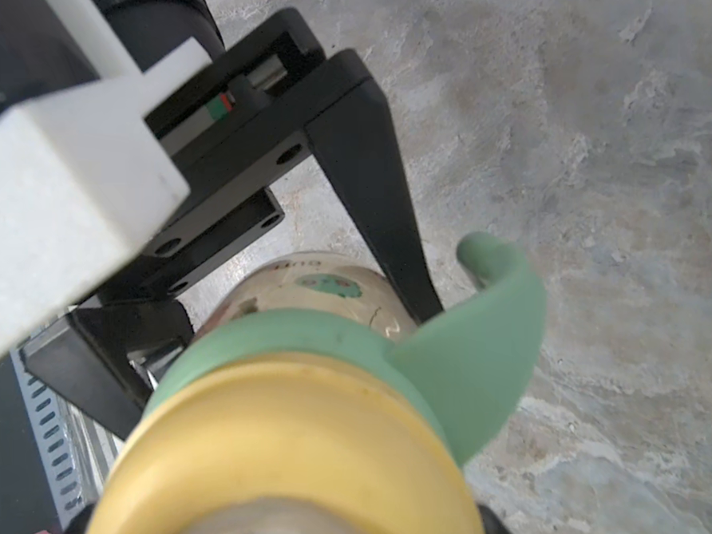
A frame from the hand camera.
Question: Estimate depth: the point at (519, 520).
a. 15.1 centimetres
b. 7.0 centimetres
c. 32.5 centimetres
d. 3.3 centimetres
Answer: c.

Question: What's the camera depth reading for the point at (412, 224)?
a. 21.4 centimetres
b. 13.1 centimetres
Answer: b.

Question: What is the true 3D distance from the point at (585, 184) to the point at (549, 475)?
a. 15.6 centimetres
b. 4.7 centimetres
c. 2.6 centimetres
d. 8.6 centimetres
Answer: a.

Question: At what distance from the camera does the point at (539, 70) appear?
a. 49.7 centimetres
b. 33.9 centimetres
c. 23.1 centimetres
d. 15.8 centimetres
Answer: b.

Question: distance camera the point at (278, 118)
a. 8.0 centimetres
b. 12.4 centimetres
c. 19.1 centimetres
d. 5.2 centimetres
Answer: b.

